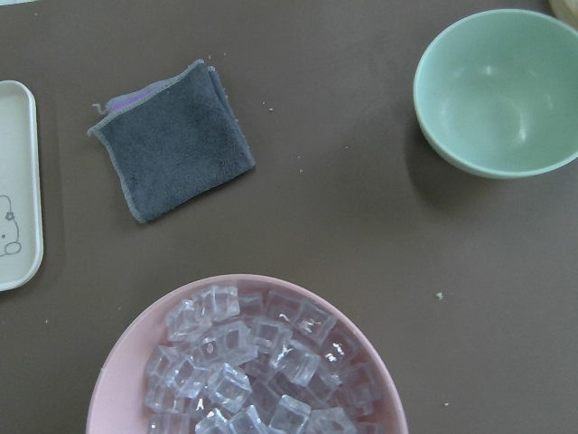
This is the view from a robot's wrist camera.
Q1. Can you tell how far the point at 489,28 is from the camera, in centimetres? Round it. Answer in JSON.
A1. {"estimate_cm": 33}

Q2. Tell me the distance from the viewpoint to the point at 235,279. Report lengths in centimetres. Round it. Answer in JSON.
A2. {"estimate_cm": 27}

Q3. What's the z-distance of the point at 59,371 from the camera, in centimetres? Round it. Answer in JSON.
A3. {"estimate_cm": 38}

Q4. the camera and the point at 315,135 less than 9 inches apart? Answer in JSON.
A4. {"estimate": false}

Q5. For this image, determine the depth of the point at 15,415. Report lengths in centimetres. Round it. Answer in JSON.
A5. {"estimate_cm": 38}

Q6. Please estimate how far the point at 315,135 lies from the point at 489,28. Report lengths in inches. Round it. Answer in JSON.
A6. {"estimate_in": 6}

